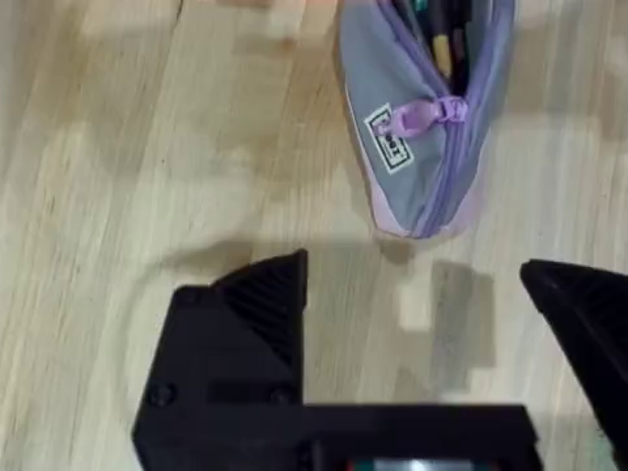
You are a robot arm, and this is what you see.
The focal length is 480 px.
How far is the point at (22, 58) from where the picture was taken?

Approximately 35.4cm

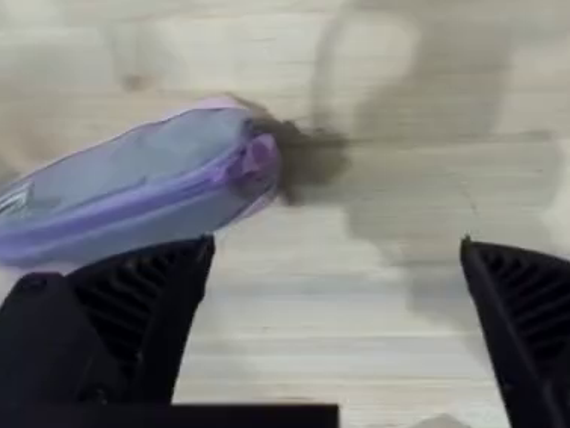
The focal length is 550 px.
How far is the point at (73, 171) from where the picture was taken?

Approximately 36.7cm

